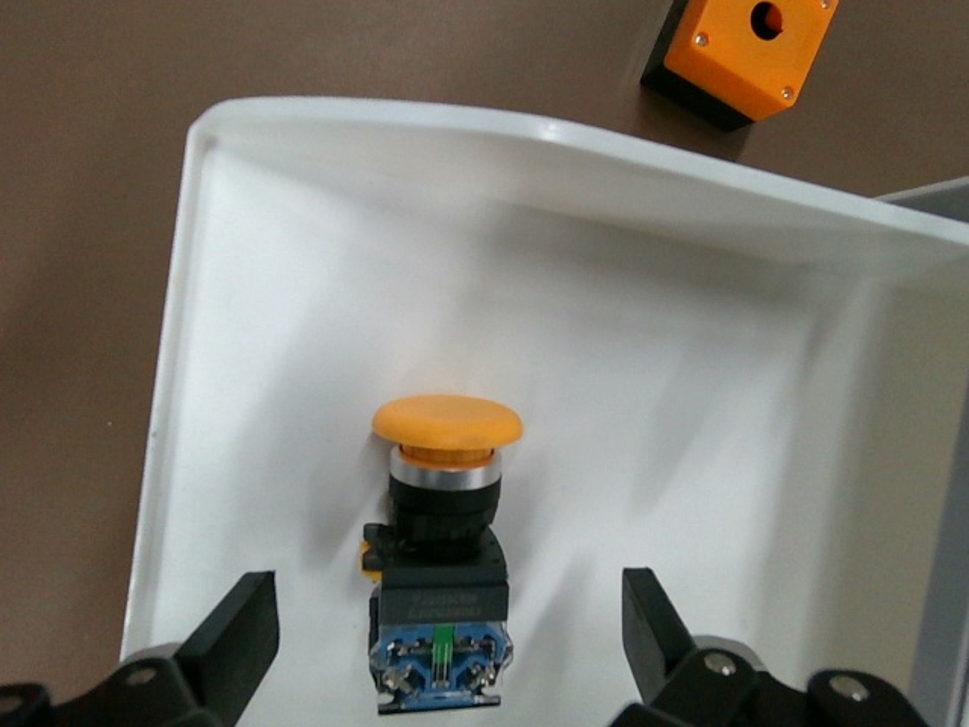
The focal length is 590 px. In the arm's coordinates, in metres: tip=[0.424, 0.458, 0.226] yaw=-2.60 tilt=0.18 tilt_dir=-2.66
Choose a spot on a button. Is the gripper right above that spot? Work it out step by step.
Button: pixel (444, 546)
Where the gripper would land: (449, 579)
Error right in the image ≈ -0.002 m
Error up in the image ≈ 0.015 m
Image right, in the arm's axes = (cos(yaw), sin(yaw)) = (cos(-2.60), sin(-2.60)) = (-0.857, -0.516)
Image up, in the arm's axes = (-sin(yaw), cos(yaw)) = (0.516, -0.857)
Move = error right × image right + error up × image up = -0.002 × (-0.857, -0.516) + 0.015 × (0.516, -0.857) = (0.009, -0.012) m
New position = tip + move = (0.424, 0.458) + (0.009, -0.012) = (0.433, 0.446) m
Distance to move = √(0.009² + (-0.012)²) = 0.015 m
Lined up (within 0.02 m)? 0.015 < 0.02, so yes
